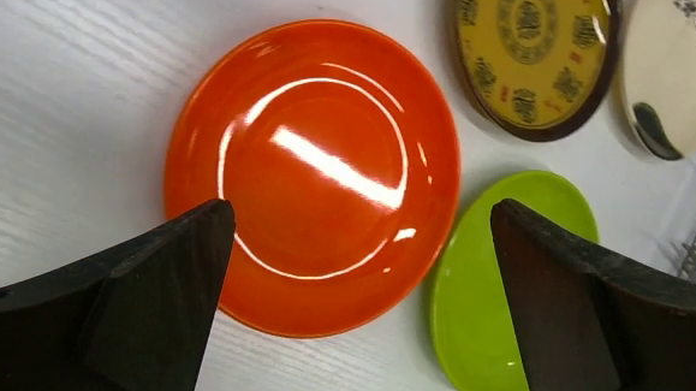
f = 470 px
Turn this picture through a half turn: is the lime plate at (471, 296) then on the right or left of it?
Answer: Left.
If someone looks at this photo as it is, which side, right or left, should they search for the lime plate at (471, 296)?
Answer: Right.
